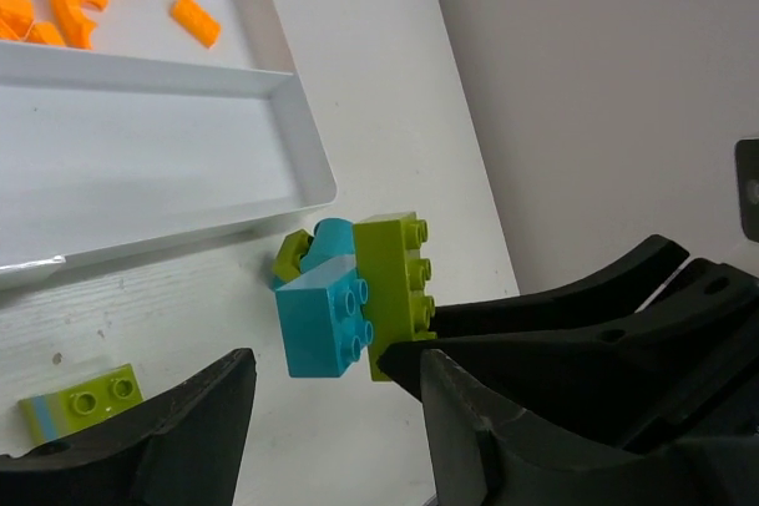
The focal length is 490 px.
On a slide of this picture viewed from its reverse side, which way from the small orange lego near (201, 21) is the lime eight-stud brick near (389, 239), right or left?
left
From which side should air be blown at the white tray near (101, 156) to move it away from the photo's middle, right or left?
right
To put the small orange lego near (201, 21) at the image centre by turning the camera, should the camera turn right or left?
left
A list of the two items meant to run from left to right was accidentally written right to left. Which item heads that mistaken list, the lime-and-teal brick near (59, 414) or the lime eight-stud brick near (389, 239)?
the lime eight-stud brick
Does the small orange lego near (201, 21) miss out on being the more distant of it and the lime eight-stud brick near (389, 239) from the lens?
no
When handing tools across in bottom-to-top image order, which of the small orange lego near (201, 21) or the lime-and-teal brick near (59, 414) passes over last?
the small orange lego
